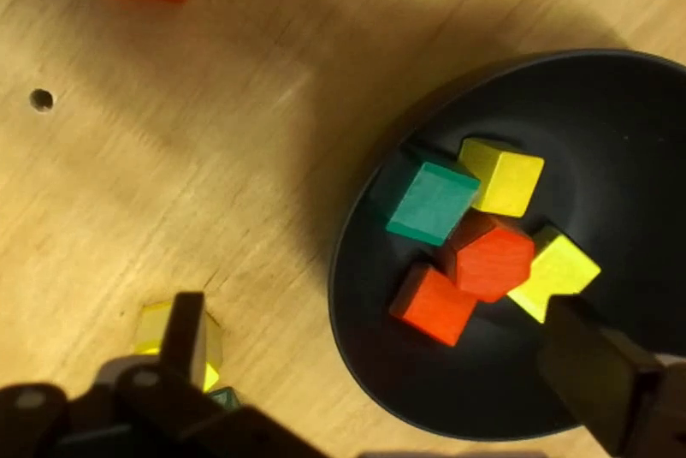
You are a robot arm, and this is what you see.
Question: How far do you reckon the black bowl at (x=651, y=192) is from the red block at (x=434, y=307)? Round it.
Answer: It's about 10 cm.

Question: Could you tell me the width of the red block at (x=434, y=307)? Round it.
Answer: Just about 3 cm.

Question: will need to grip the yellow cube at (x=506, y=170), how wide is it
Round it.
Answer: About 3 cm.

